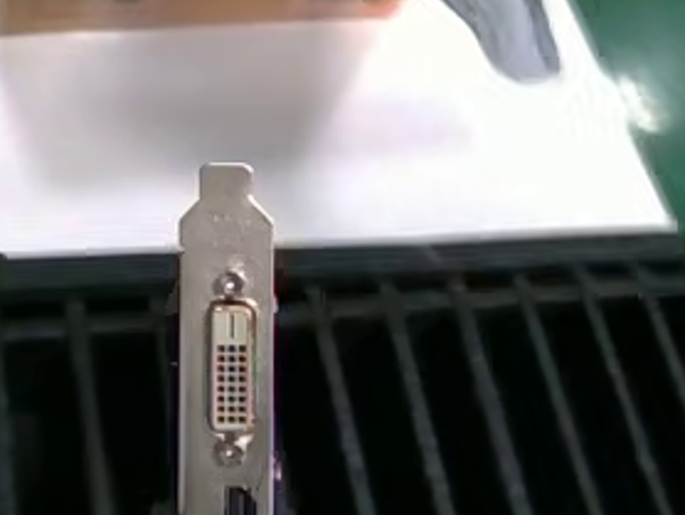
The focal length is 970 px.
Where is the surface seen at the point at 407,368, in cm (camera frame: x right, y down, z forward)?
(2.9, 5.2, 48.1)

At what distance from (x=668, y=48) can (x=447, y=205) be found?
4.858 ft

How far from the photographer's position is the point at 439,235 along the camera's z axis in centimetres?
66.9

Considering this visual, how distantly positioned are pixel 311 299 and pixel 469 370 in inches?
3.46

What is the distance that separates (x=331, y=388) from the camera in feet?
1.503

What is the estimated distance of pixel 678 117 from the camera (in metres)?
1.931

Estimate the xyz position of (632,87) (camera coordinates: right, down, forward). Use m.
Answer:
(0.534, -0.323, 1.909)

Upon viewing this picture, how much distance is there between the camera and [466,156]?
27.91 inches

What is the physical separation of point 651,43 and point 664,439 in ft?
5.209

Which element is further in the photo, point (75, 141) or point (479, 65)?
point (479, 65)

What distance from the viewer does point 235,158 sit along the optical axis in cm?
62.9

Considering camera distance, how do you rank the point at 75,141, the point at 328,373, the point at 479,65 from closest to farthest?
the point at 328,373 < the point at 75,141 < the point at 479,65

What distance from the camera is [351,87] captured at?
69.2cm

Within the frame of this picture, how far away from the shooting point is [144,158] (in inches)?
23.69

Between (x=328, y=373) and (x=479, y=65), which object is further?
(x=479, y=65)

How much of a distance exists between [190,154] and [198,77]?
61 mm

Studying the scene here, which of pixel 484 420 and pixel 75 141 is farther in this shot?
pixel 75 141

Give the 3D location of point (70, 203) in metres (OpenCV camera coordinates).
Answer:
(-0.165, -0.033, 0.570)

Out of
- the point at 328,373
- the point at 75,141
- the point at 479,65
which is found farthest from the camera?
the point at 479,65

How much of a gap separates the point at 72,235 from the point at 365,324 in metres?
0.192

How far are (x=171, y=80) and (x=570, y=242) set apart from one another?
277mm

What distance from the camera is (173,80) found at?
25.00 inches

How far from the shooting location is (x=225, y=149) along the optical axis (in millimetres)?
630
